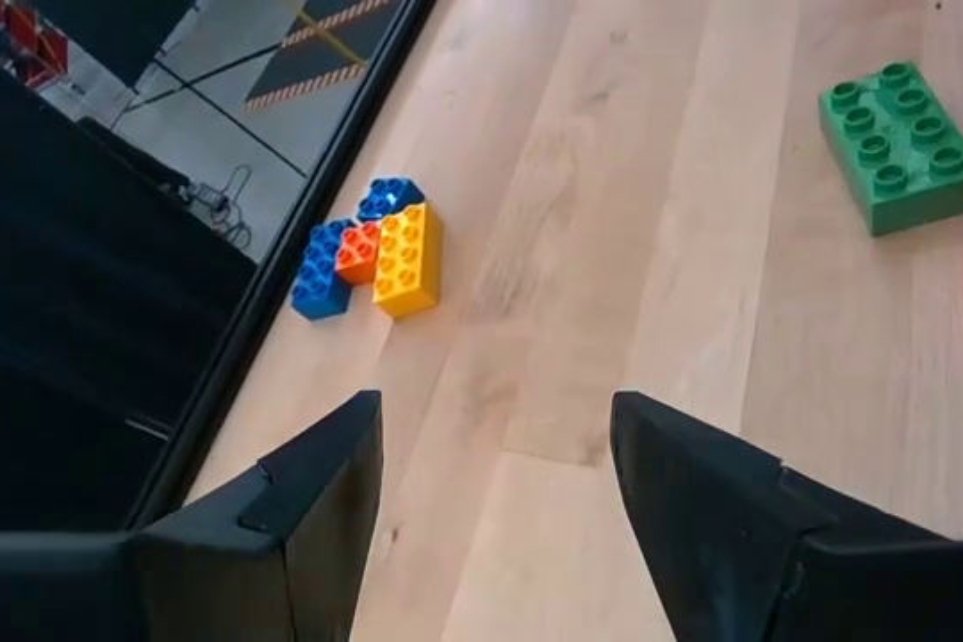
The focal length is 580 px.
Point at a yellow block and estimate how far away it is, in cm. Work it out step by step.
Pixel: (409, 266)
Edges: (405, 315), (410, 206)
Apparent size = sqrt((410 - 405)^2 + (315 - 206)^2) = 109 px
Actual size: about 6.6 cm
Distance = focal length * actual size / apparent size = 580 * 6.6 / 109 = 35.1 cm
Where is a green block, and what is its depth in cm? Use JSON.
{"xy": [912, 168], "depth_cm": 20.0}
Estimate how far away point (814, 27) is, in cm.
27.6
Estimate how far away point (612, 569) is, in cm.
20.4
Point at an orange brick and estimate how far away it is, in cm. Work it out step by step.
Pixel: (357, 255)
Edges: (353, 284), (359, 227)
Apparent size = sqrt((359 - 353)^2 + (284 - 227)^2) = 57 px
Actual size: about 3.6 cm
Distance = focal length * actual size / apparent size = 580 * 3.6 / 57 = 36.6 cm
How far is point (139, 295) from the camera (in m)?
1.35
